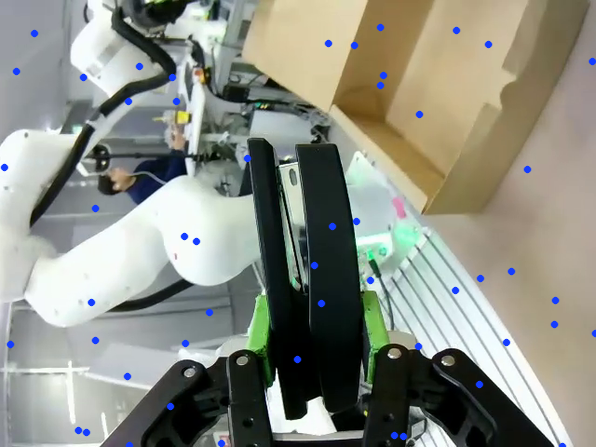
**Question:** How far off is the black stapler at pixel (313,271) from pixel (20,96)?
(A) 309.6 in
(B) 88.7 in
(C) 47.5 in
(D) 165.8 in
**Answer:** D

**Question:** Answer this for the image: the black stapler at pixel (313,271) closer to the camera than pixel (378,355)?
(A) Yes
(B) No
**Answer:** B

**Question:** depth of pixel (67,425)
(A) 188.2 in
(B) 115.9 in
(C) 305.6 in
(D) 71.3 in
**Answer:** D

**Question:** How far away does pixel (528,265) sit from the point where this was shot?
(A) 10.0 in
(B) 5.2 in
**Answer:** A

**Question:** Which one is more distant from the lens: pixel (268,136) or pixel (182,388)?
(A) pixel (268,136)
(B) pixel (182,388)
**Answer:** A

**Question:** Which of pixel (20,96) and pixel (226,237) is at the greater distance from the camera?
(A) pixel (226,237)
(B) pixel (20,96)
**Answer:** B

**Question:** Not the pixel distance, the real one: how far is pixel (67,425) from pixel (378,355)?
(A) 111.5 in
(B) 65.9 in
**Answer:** A

